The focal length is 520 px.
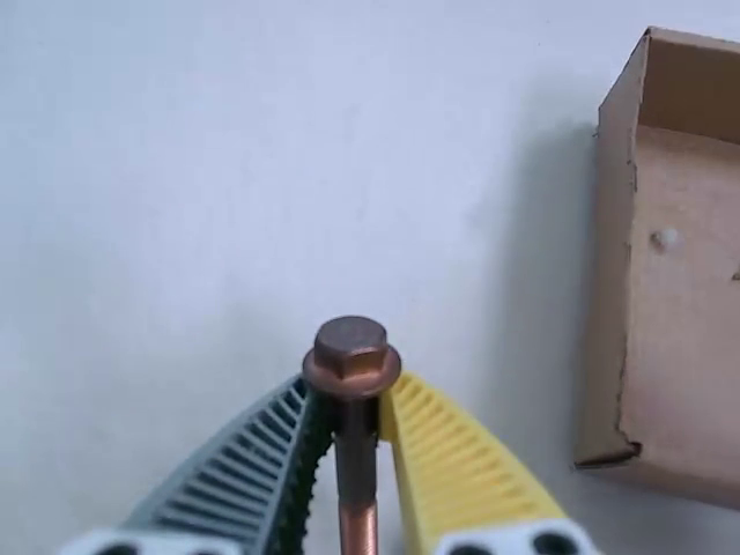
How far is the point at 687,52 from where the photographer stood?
0.225m

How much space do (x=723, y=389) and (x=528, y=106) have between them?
0.156 meters

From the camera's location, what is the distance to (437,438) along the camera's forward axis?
0.099 meters

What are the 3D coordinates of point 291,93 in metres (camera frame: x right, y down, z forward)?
(-0.039, -0.094, 0.263)

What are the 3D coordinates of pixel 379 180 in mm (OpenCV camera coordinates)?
(4, -45, 240)

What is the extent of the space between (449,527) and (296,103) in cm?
22.4

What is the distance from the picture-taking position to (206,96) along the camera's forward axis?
10.17 inches

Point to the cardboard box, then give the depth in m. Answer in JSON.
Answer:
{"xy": [676, 348], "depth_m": 0.203}

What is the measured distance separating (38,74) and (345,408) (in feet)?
0.818

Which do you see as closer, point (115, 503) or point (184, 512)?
point (184, 512)

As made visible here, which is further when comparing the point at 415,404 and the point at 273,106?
the point at 273,106

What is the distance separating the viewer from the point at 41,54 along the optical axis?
0.869ft

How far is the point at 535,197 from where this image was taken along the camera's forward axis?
0.793ft

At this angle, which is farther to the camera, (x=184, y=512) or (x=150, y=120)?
(x=150, y=120)

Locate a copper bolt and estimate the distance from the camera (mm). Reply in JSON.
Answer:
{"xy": [353, 353], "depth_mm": 114}

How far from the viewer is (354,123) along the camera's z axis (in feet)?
0.841

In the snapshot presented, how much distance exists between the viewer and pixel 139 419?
18.2cm

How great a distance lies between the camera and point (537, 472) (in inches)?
7.24

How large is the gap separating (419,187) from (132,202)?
0.412ft
